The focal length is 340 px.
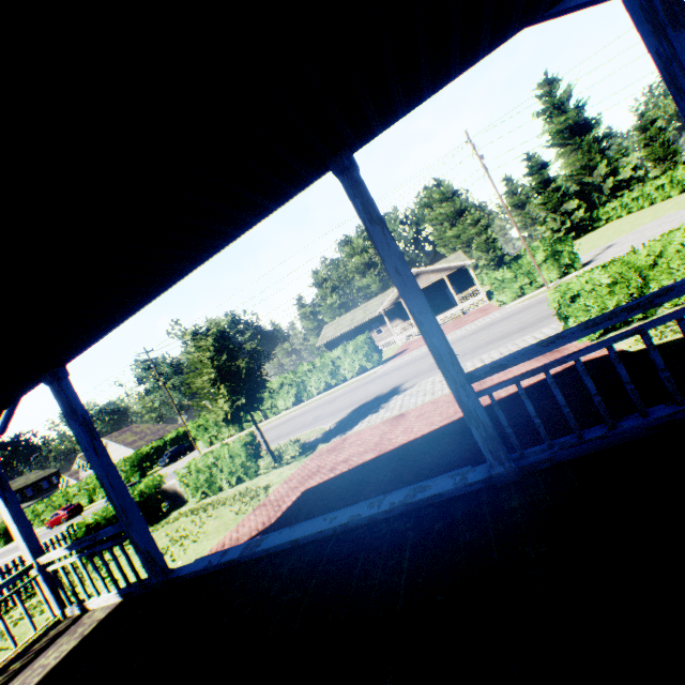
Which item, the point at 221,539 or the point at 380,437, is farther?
the point at 380,437

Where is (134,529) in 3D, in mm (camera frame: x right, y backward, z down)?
(-2961, -4871, 2656)

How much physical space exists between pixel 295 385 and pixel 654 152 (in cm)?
5830

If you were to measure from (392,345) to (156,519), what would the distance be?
32.6 m

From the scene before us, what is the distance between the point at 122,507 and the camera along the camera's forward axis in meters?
4.87

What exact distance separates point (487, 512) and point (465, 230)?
79730 millimetres

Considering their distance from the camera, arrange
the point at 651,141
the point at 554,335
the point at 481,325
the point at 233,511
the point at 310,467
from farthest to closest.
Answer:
the point at 651,141 → the point at 481,325 → the point at 310,467 → the point at 233,511 → the point at 554,335

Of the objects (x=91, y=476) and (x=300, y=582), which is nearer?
(x=300, y=582)

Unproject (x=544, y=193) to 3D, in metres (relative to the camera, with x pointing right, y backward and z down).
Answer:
(35.51, -60.28, -26.28)

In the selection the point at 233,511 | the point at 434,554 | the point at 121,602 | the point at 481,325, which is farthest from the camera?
the point at 481,325

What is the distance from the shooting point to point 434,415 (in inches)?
398

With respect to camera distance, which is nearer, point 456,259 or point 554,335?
point 554,335

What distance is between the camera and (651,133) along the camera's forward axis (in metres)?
46.2

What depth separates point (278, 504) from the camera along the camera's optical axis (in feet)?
29.1

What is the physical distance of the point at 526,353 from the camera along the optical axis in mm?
3094

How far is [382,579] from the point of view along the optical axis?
9.38ft

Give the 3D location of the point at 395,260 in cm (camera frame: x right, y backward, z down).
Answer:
(50, -325, -78)

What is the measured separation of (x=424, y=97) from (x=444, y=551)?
3.91 metres

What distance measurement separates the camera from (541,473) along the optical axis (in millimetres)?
3127

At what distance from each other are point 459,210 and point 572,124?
23.5 m

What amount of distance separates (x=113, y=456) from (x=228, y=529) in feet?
192

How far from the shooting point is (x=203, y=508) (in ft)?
39.4

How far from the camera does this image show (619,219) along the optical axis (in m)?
54.2
